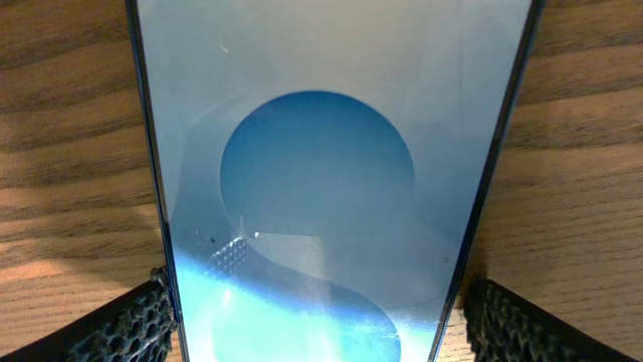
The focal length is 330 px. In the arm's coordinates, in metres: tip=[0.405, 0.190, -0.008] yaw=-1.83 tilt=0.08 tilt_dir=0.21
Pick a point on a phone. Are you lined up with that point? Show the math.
Phone: pixel (327, 105)
Going straight down, the gripper lands at: (320, 296)
Gap right in the picture ≈ 0.001 m
Gap up in the picture ≈ 0.055 m
Picture right, in the arm's axes = (cos(yaw), sin(yaw)) = (cos(-1.83), sin(-1.83)) = (-0.256, -0.967)
Picture up, in the arm's axes = (-sin(yaw), cos(yaw)) = (0.967, -0.256)
Move = gap right × picture right + gap up × picture up = 0.001 × (-0.256, -0.967) + 0.055 × (0.967, -0.256) = (0.053, -0.015) m
New position = tip + move = (0.405, 0.190) + (0.053, -0.015) = (0.458, 0.175) m
Length of the move = √(0.053² + (-0.015)²) = 0.055 m
Lined up (within 0.02 m)? 0.055 ≥ 0.02, so no
